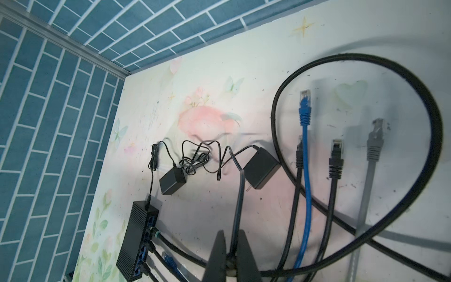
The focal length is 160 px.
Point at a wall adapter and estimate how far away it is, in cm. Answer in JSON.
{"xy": [260, 168], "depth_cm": 22.8}
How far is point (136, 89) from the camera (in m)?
0.557
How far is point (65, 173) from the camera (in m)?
0.547
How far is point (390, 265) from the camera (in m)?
0.162
